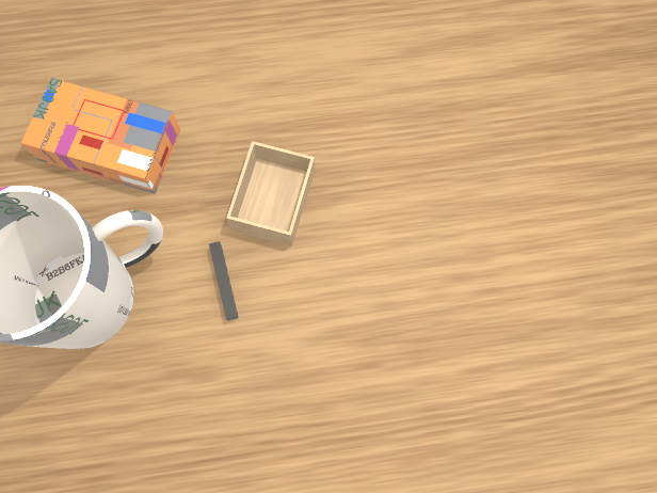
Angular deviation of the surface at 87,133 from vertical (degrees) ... 90°
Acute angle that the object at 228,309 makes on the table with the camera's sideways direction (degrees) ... 74°
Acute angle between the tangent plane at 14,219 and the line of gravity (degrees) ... 3°
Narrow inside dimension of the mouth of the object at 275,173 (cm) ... 4.6 cm
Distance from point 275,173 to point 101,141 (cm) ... 13.6 cm
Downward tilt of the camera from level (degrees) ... 75°
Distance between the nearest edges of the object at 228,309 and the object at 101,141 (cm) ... 6.4 cm
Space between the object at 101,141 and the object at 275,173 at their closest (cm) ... 6.7 cm
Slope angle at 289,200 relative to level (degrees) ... 0°
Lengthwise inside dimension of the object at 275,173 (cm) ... 6.1 cm
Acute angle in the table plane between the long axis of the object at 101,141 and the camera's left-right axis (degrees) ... 16°
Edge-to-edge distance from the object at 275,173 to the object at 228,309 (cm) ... 1.5 cm
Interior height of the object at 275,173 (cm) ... 2.7 cm
